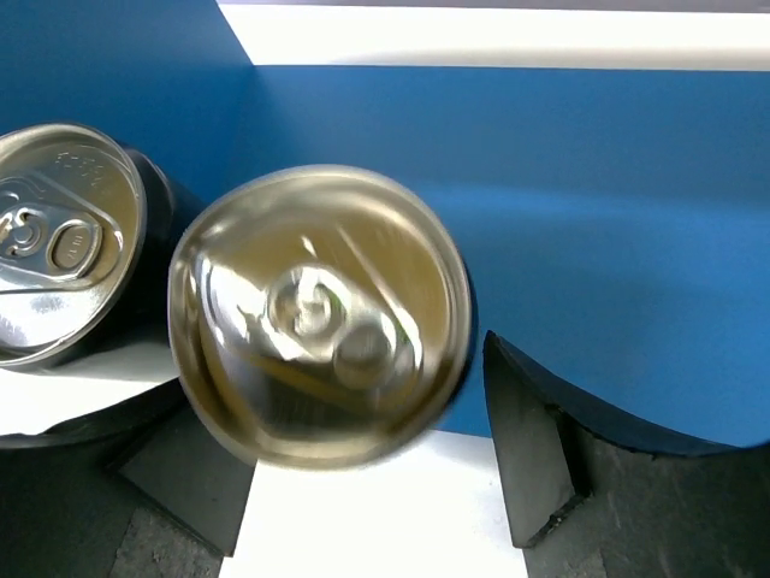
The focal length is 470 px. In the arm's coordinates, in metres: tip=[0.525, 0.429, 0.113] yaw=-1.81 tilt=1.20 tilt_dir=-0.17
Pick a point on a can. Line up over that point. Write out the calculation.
Can: pixel (321, 306)
Going straight down, the gripper lands at: (377, 345)
Error right in the image ≈ 0.007 m (measured parallel to the ground, though from here the point appears left of the landing spot)
Error up in the image ≈ -0.007 m (measured parallel to the ground, though from here the point appears above the landing spot)
Image right, in the arm's axes = (cos(yaw), sin(yaw)) = (cos(-1.81), sin(-1.81)) = (-0.237, -0.972)
Image up, in the arm's axes = (-sin(yaw), cos(yaw)) = (0.972, -0.237)
Move = error right × image right + error up × image up = 0.007 × (-0.237, -0.972) + (-0.007) × (0.972, -0.237) = (-0.008, -0.005) m
Goal = tip + move = (0.525, 0.429) + (-0.008, -0.005) = (0.517, 0.424) m
Length of the move = √((-0.008)² + (-0.005)²) = 0.009 m
Lined up to begin with (within 0.02 m)? 0.009 < 0.02, so yes
